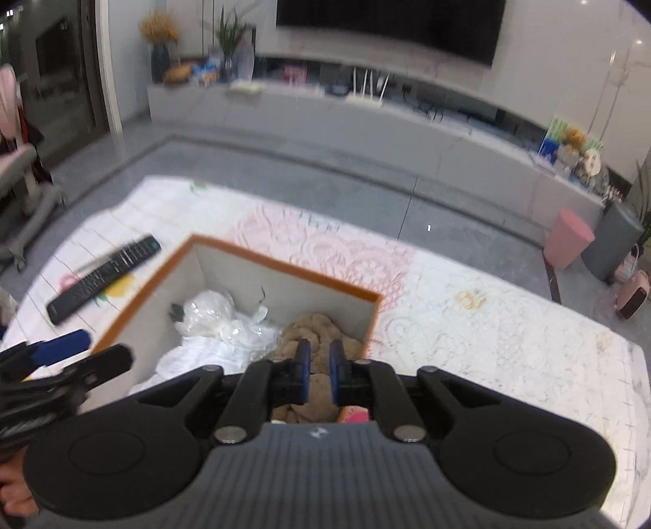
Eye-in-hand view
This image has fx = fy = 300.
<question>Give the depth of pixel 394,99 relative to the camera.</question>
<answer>1.48 meters</answer>
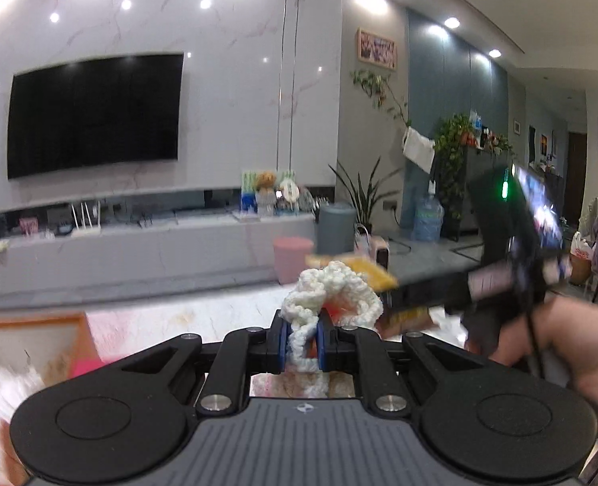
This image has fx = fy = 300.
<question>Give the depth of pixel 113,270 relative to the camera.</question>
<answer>1.52 meters</answer>
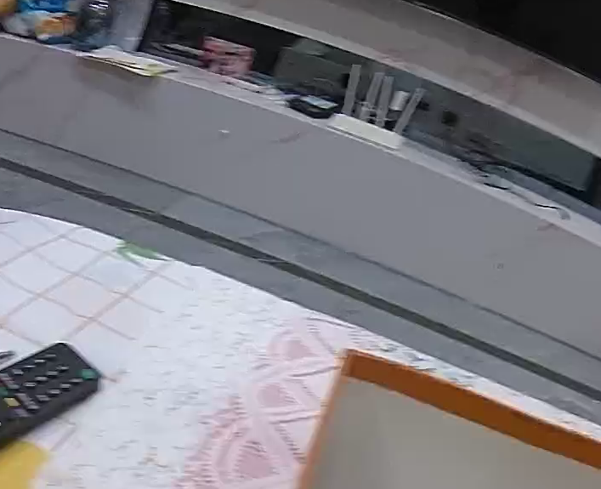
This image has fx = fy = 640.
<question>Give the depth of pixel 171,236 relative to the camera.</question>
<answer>1.54 meters</answer>
